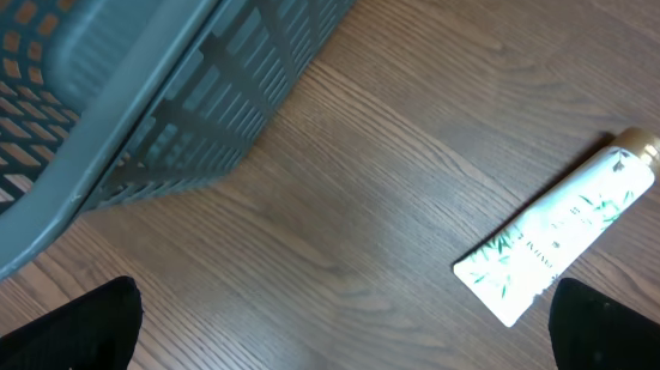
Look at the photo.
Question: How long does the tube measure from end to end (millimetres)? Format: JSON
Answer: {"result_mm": 214}

